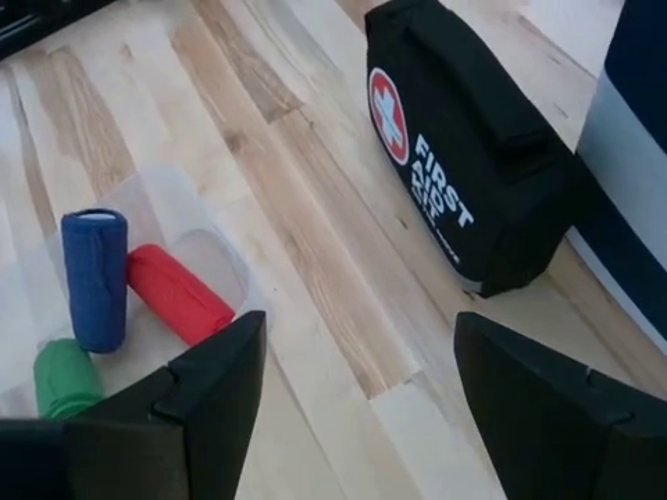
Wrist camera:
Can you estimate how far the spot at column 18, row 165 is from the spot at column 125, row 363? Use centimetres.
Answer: 26.2
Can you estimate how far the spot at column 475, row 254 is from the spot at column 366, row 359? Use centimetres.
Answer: 11.3
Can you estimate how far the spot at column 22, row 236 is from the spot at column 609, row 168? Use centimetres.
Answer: 47.5
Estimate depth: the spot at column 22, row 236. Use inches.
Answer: 16.3
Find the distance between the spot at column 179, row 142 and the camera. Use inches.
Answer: 17.1
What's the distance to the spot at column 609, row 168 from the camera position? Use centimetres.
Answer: 24.6
